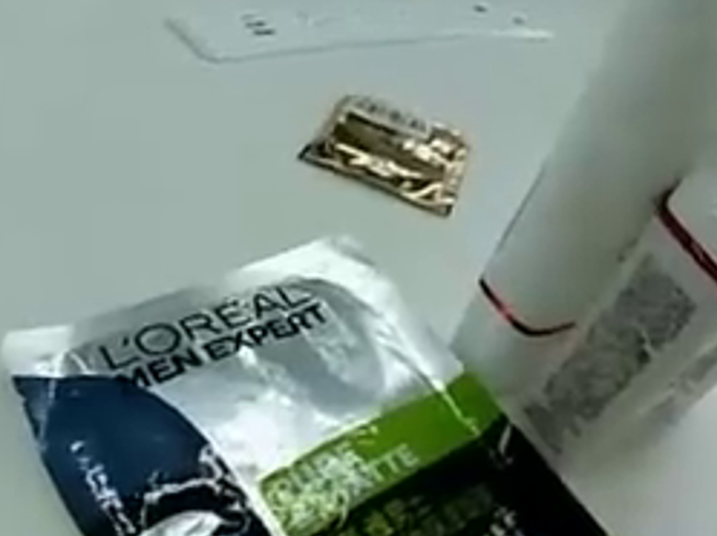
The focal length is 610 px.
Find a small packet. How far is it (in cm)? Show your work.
Location: (381, 145)
Edge pixels: (327, 123), (458, 177)
Apparent span = sqrt((458 - 327)**2 + (177 - 123)**2) = 142 px
Physical span ~ 5.9 cm
Distance from the camera = focal length * physical span / apparent span = 610 * 5.9 / 142 = 25.3 cm
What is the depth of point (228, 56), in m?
0.276
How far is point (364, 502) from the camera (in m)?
0.138
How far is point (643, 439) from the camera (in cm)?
17.6
